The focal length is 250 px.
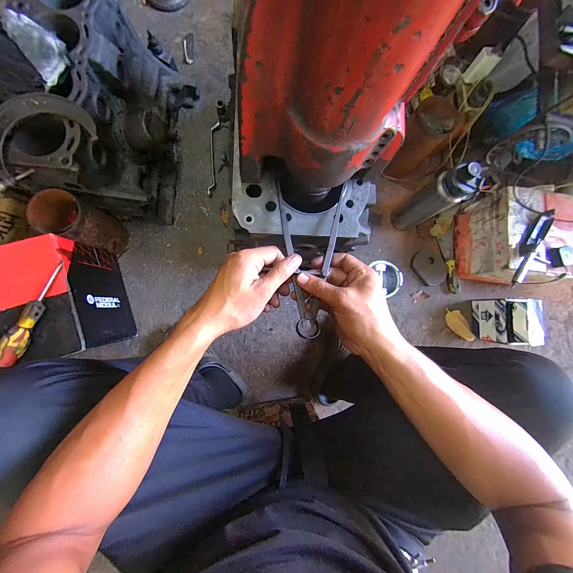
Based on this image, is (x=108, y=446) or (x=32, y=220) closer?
(x=108, y=446)

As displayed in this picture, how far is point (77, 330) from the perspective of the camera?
0.456 meters

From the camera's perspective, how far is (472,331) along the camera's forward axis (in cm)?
74.8

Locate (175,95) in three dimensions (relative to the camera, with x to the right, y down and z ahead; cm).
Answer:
(-30.6, -52.8, 67.8)

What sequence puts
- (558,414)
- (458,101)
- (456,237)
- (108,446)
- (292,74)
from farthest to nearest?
1. (456,237)
2. (458,101)
3. (558,414)
4. (108,446)
5. (292,74)

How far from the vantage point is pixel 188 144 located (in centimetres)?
72.1

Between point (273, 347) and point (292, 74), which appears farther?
point (273, 347)

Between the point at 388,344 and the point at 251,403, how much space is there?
0.531 metres

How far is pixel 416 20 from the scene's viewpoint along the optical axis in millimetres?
120

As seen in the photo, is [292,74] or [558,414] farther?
[558,414]

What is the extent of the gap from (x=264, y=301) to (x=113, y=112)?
0.551 meters

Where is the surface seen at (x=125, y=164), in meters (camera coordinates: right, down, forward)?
(-0.360, -0.273, 0.548)

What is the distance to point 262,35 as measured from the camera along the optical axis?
0.512 ft

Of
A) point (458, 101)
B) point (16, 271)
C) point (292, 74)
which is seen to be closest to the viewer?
point (292, 74)

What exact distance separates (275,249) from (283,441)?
28.7 centimetres

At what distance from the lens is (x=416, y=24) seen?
4.79 inches

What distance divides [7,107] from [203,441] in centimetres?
61.9

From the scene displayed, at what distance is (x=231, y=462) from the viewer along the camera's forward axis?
335 mm

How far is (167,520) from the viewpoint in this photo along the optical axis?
301mm

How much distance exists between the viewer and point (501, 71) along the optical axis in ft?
2.263

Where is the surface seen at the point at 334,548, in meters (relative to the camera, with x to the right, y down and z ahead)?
(0.048, 0.262, 0.245)

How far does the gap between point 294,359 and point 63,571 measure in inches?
21.90

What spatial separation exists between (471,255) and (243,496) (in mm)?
796
